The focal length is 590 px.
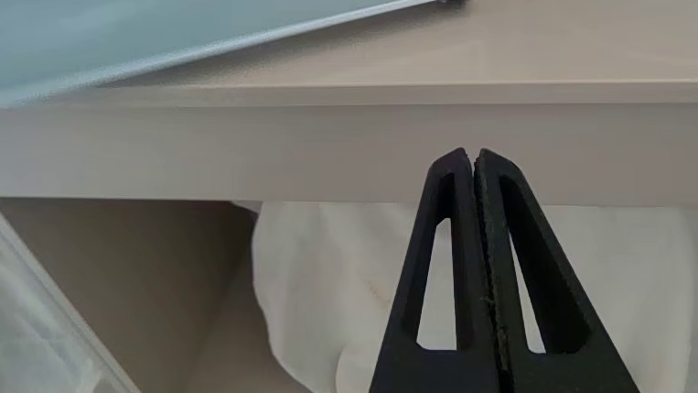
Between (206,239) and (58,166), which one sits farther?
(206,239)

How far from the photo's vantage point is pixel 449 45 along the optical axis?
36.5 cm

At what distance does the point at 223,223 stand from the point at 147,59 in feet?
1.732

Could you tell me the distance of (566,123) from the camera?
0.336 metres

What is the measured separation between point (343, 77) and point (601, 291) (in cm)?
36.4

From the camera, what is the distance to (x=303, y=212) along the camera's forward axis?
0.582 metres

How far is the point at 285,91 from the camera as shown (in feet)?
1.180

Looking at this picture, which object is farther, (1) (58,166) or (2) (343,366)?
(2) (343,366)

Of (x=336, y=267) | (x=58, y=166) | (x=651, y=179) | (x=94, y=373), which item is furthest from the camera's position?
(x=94, y=373)

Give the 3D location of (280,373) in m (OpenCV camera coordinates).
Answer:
(-0.088, 0.229, 0.785)

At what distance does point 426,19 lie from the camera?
39.2cm

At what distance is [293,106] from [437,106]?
0.088m

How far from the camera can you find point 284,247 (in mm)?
619

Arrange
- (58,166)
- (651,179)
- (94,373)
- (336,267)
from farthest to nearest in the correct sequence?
(94,373), (336,267), (58,166), (651,179)

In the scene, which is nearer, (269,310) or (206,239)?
(269,310)

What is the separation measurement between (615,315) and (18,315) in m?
0.704

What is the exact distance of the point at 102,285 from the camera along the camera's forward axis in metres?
0.642

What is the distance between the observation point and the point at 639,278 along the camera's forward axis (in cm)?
54.0

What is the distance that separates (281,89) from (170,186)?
134 millimetres

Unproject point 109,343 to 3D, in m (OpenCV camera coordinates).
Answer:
(-0.249, 0.155, 0.657)

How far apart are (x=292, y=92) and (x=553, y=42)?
160 millimetres

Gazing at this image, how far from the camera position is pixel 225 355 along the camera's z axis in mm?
816

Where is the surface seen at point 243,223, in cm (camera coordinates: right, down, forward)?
(-16.0, 4.2, 94.4)
